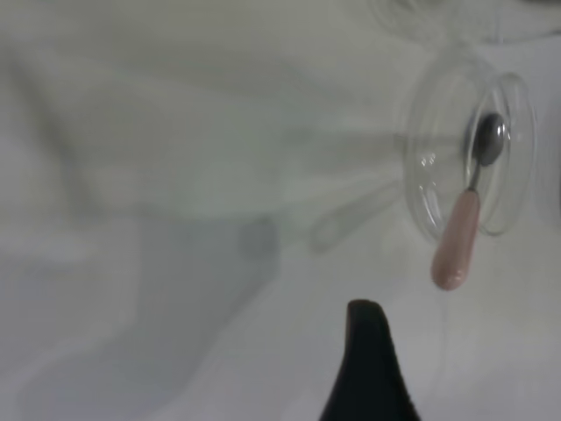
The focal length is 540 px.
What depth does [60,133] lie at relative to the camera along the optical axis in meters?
0.127

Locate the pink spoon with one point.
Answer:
[462,232]

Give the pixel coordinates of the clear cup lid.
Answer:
[429, 188]

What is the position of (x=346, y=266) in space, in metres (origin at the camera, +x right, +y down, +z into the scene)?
(0.024, 0.020, 0.215)

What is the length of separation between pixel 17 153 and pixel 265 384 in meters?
0.113

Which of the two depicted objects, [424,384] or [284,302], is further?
[424,384]

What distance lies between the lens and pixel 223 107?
0.526ft

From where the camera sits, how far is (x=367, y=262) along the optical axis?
0.737 ft

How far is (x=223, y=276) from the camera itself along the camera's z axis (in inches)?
6.67

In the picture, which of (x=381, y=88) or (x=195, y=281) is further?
(x=381, y=88)

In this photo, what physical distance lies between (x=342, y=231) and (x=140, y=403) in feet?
0.318

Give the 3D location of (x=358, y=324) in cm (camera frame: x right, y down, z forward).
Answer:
(1.5, 2.2, 11.0)

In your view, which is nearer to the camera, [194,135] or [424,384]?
[194,135]

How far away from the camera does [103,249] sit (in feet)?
0.456

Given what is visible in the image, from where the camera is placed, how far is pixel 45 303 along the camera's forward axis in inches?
5.11

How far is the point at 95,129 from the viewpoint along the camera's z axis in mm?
133

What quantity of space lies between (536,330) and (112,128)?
0.347m

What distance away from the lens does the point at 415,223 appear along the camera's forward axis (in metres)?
0.247
